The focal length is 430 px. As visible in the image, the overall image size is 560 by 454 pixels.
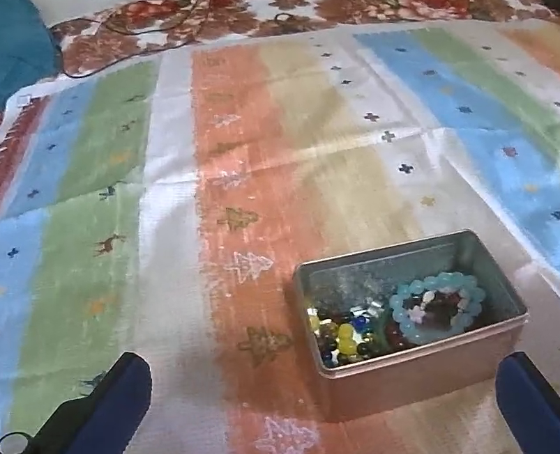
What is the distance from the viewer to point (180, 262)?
1.271 feet

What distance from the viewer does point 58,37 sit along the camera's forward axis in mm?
891

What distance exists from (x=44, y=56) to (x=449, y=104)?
84.0cm

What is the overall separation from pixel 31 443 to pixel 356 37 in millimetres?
836

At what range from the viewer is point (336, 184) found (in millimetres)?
454

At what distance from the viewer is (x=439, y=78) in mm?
619

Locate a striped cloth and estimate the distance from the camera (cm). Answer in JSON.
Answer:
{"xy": [350, 169], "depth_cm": 46.8}

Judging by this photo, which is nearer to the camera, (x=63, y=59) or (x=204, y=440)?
(x=204, y=440)

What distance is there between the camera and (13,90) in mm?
746

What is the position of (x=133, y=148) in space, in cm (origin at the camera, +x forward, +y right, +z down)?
(54.2, -19.6, -10.4)

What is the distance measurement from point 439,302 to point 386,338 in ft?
0.172

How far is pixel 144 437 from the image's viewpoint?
10.38 inches

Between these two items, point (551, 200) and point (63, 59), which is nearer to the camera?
point (551, 200)

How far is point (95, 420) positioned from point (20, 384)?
299 millimetres

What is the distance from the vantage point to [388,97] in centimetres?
57.5

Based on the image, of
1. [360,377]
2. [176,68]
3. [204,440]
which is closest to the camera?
[360,377]

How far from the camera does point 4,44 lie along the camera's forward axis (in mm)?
774

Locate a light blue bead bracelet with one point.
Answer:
(439, 312)

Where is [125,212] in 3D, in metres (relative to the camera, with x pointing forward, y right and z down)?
(0.449, -0.169, -0.016)
